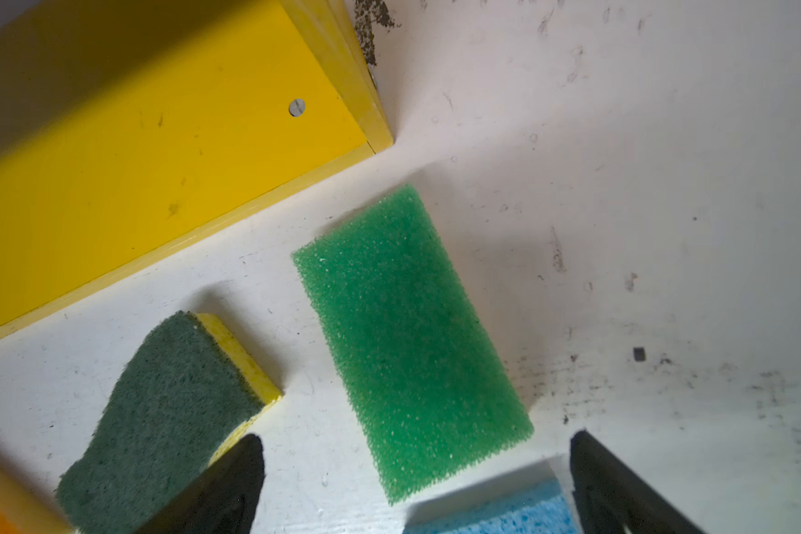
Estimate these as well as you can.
Query: Starting from the current fingertip position, how should the arm move in the gripper frame to reach the green-topped sponge at 411,339? (Unit: inches)
Result: 0.0 inches to the left / 0.1 inches up / 1.8 inches forward
